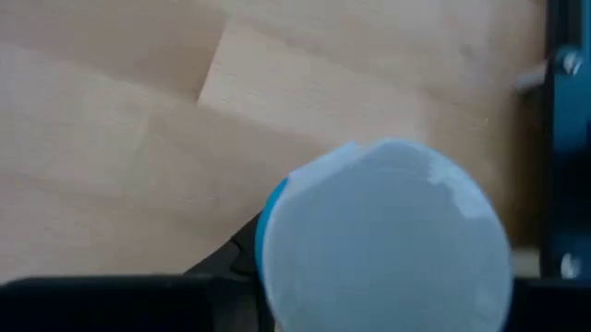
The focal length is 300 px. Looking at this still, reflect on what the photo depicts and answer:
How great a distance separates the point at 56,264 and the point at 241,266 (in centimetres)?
8.8

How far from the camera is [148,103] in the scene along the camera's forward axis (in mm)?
125

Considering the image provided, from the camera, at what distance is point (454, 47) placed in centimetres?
17.2

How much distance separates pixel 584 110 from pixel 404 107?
0.089 meters

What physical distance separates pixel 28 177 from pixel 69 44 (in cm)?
5.6

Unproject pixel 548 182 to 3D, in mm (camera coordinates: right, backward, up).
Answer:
(122, -142, -9)

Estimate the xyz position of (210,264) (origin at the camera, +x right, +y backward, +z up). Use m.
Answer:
(-0.018, -0.063, -0.021)

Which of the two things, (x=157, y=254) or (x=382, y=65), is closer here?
(x=157, y=254)

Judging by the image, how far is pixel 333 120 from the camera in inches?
5.69

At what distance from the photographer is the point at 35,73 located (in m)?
0.117

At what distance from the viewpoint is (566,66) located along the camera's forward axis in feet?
0.517

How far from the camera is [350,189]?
0.180ft

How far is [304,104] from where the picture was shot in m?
0.142

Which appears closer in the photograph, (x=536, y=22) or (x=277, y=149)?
(x=277, y=149)

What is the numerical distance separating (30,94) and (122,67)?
0.034m

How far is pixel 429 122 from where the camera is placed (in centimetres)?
15.8

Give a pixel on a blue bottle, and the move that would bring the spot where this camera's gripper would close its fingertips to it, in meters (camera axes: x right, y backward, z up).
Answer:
(383, 237), offset (0.005, 0.058, 0.006)

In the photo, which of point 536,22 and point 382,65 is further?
point 536,22
